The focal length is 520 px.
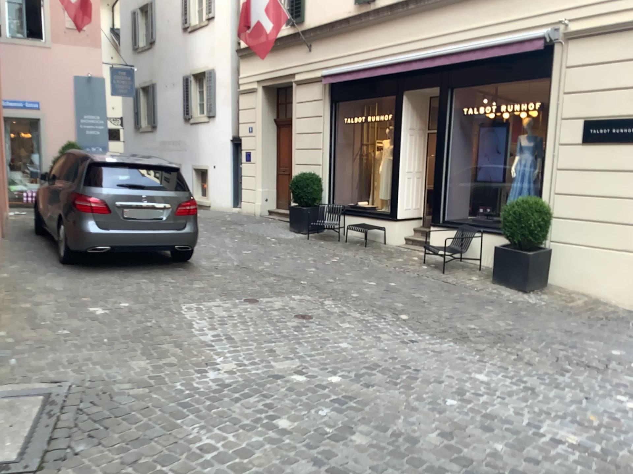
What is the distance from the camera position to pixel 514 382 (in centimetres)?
387

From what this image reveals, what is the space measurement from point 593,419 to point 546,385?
1.88 feet

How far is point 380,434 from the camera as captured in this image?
283cm

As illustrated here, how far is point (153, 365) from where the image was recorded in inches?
141

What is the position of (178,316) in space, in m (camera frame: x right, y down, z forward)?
(-1.24, 0.73, 4.86)

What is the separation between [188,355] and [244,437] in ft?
4.26

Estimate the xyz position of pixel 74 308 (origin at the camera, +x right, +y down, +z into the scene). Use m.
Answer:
(-2.18, 0.66, 4.80)

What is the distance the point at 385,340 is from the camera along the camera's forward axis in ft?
15.2

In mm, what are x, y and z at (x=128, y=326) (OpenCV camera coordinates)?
(-1551, 754, 4438)

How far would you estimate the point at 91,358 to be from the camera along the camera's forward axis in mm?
3629

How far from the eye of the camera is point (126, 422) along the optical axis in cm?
274

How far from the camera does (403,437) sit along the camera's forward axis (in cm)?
283

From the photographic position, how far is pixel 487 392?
361 cm

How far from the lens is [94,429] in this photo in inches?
104

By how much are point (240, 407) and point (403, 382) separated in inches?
48.3
